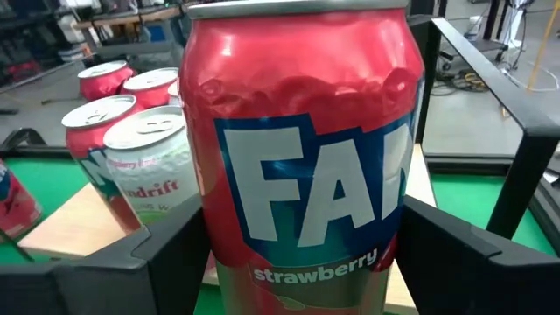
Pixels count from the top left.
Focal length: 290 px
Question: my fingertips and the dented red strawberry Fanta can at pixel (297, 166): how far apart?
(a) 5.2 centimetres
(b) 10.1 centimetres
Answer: a

